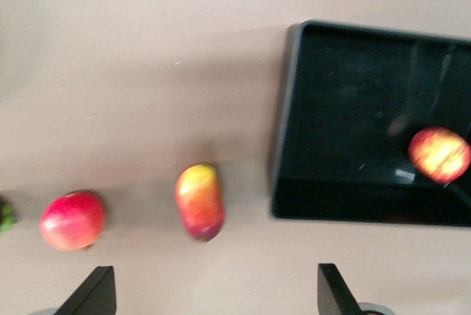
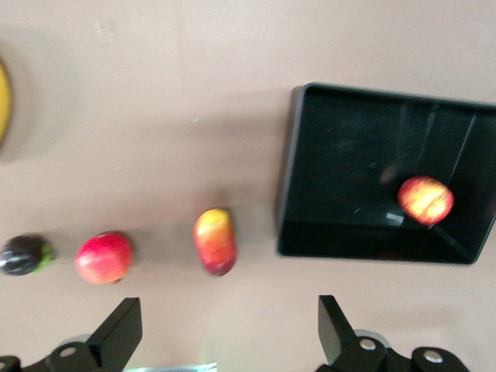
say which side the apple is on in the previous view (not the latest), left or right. Right.
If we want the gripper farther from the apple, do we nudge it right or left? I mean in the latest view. Left.
